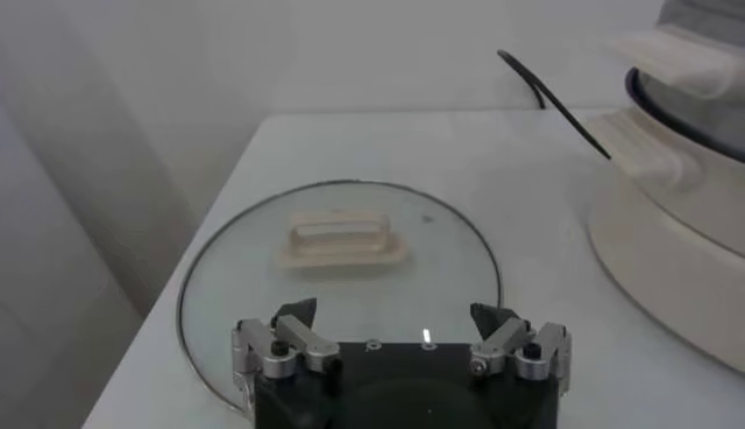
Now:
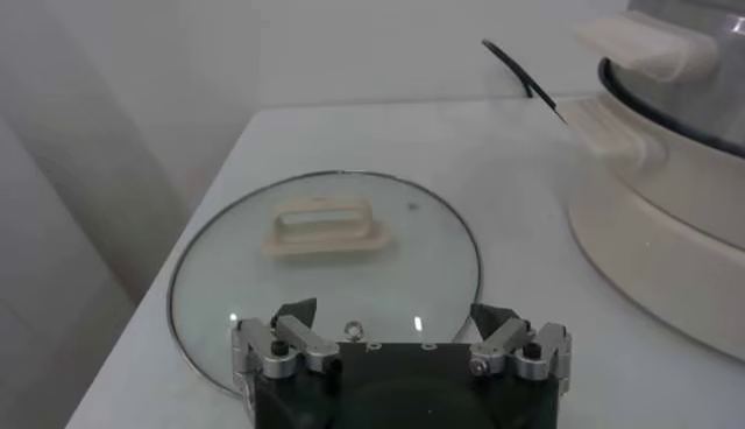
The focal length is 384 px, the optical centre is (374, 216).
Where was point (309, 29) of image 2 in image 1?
[322, 36]
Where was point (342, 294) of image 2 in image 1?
[358, 308]
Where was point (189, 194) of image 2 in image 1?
[195, 198]
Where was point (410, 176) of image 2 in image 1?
[424, 187]
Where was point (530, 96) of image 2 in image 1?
[543, 107]
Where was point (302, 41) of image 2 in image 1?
[315, 47]
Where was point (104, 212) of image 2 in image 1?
[108, 215]
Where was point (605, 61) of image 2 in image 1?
[633, 73]
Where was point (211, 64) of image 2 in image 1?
[222, 69]
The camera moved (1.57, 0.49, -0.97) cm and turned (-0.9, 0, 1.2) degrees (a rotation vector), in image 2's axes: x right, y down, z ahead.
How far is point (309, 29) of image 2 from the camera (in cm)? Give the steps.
In image 1: (322, 36)
Lens distortion: small
Corrected for the turn = (322, 36) rotated by (0.9, 0, -1.2) degrees = (318, 30)
Parallax in x = 318 − 309 = 9 px, too small to triangulate
Depth ≈ 55.1 cm
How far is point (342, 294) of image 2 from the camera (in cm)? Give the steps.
In image 1: (358, 308)
Lens distortion: small
Corrected for the turn = (358, 308) rotated by (0.9, 0, -1.2) degrees = (360, 302)
Parallax in x = 360 − 342 = 18 px
Pixels from centre = 360 − 374 = -14 px
Depth = (focal length × move right − pixels from centre × move ahead) ÷ parallax = (384 × 1.57 − (-14) × (-0.97)) ÷ 18 = (602.88 − 13.58) ÷ 18 = 589.3 ÷ 18 = 32.7 cm
